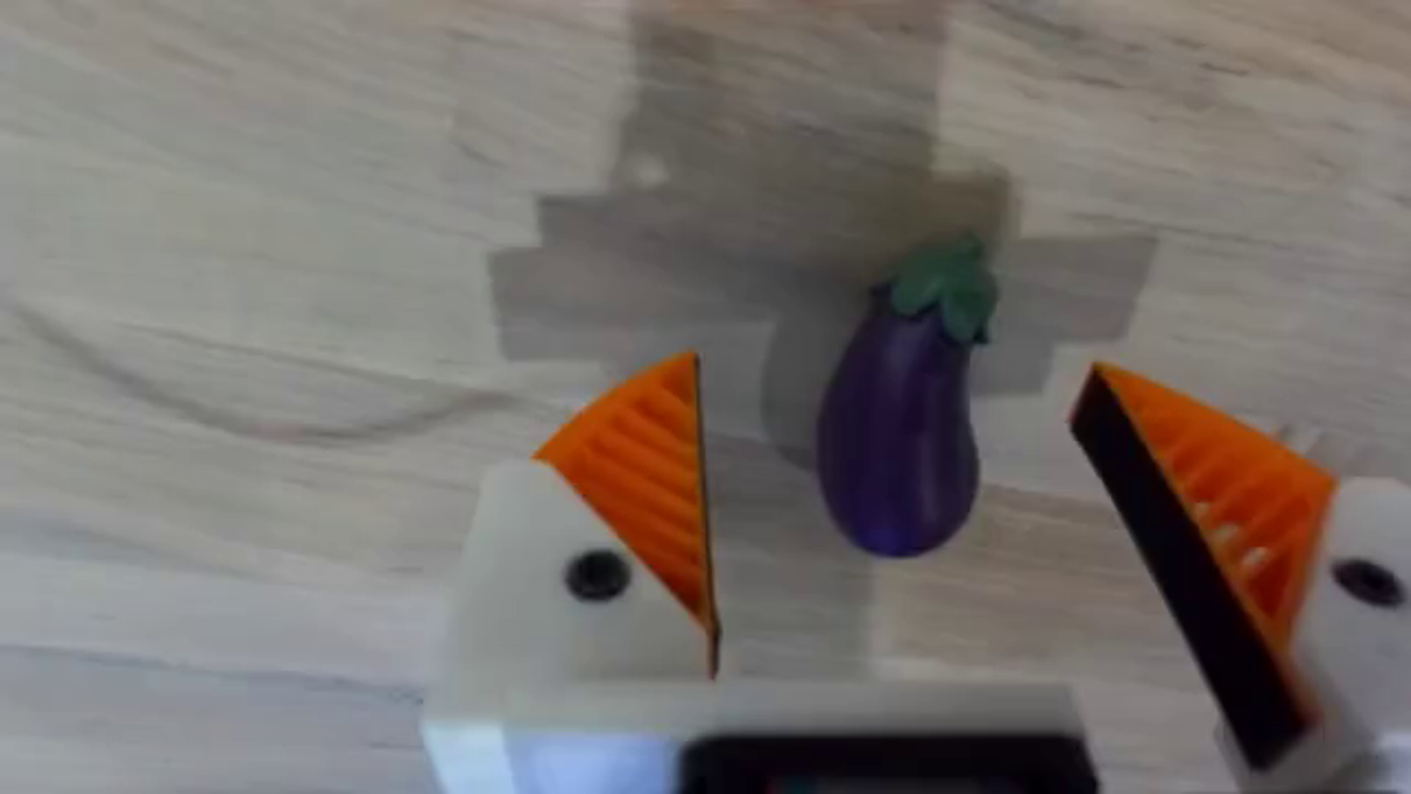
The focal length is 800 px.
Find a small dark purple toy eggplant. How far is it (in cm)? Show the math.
Position in the image: (902, 426)
Edge pixels: (827, 387), (967, 400)
Size in pixels = √((967 − 827)² + (400 − 387)²) = 141 px
Actual size ≈ 3.5 cm
Depth = focal length × actual size / size in pixels = 800 × 3.5 / 141 = 19.9 cm
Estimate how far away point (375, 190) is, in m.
0.20
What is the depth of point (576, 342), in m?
0.22
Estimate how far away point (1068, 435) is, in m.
0.25
